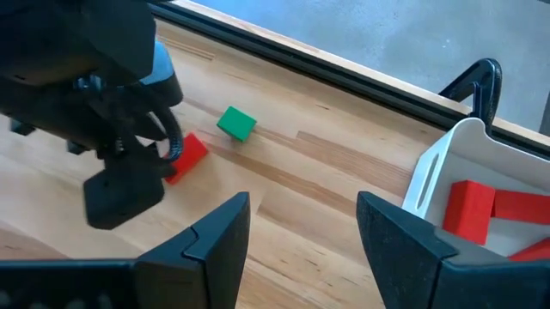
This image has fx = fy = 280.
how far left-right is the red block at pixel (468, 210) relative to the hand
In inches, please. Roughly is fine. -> Around 7 inches to the right.
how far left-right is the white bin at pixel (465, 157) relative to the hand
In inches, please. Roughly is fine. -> Around 8 inches to the right.
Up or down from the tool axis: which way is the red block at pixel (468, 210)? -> In the end effector's frame, the vertical direction toward the red block at pixel (468, 210) is down.
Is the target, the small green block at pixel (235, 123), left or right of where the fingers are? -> From what I can see, left.
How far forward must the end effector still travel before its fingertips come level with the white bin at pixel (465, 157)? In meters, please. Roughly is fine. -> Approx. 0.21 meters.
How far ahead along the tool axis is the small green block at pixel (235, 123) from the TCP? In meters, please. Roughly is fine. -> Estimated 0.23 meters.
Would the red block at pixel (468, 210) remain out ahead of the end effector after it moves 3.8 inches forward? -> yes
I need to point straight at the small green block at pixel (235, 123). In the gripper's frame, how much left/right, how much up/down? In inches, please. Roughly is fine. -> The gripper should go 2 inches to the left and 1 inch down.
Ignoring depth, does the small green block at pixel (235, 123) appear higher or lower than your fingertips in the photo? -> In the photo, the small green block at pixel (235, 123) appears higher than the fingertips.
